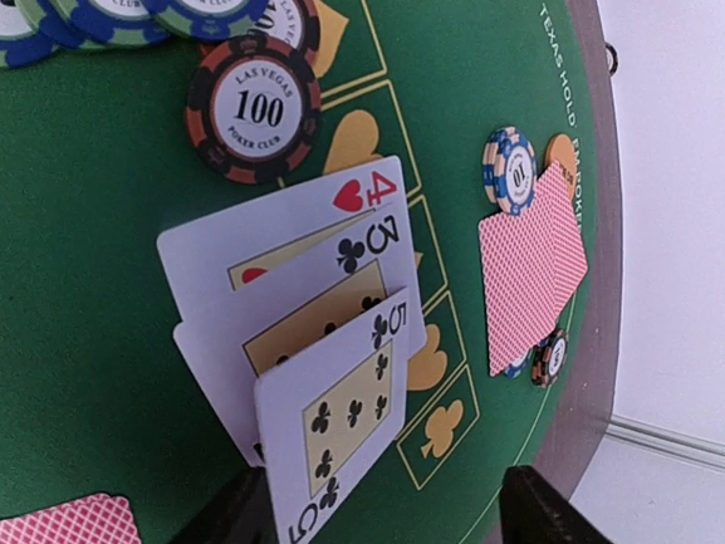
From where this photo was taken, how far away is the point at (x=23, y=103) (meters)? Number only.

0.067

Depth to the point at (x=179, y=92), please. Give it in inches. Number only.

3.6

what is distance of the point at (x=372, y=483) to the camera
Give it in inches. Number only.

6.6

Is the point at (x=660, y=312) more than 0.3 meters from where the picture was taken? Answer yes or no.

Yes

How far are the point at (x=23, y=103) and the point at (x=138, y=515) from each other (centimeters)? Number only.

11.2

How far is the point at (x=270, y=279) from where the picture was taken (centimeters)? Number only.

12.0

